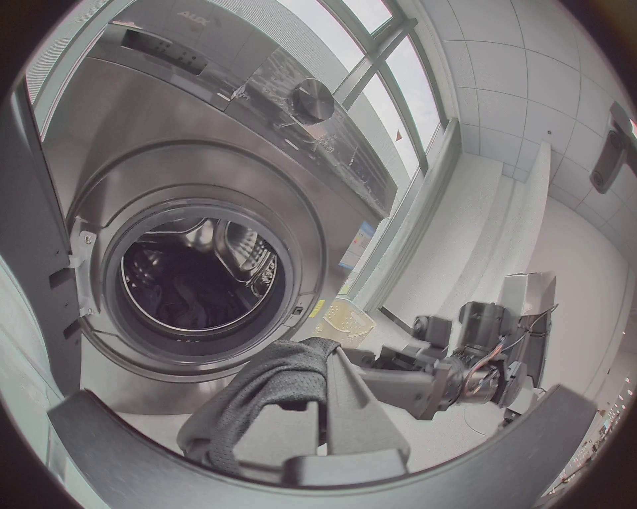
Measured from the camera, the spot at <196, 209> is 17.3 cm away.
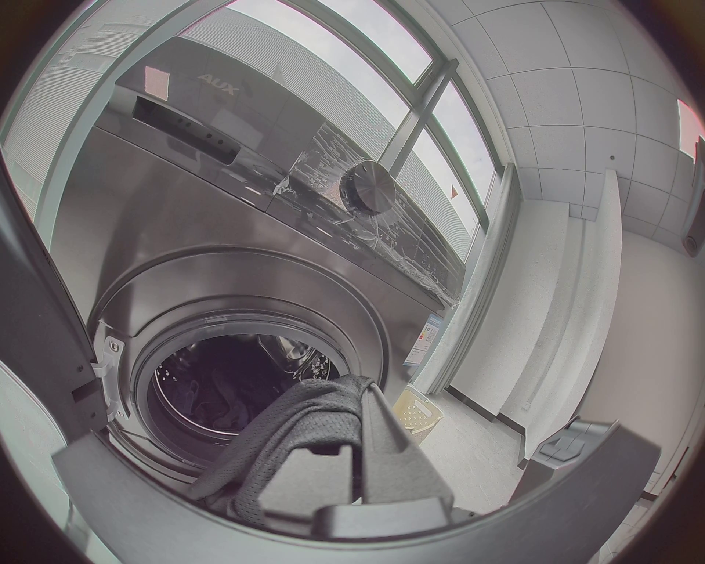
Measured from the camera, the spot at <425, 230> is 26.9 cm away.
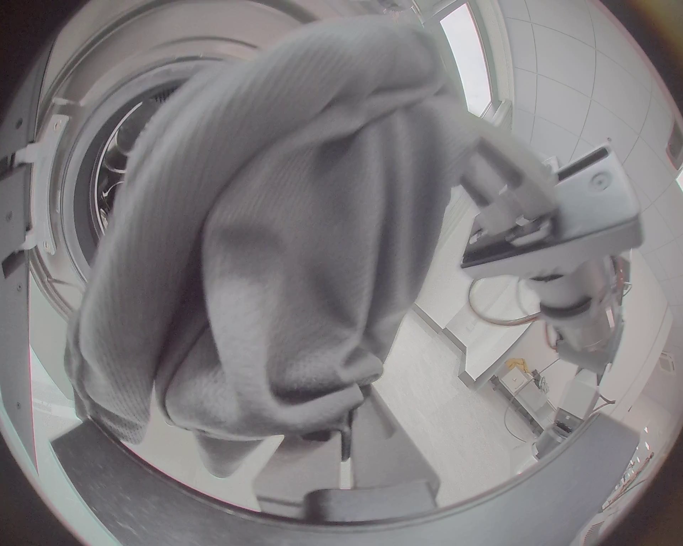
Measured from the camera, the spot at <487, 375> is 122.8 cm away.
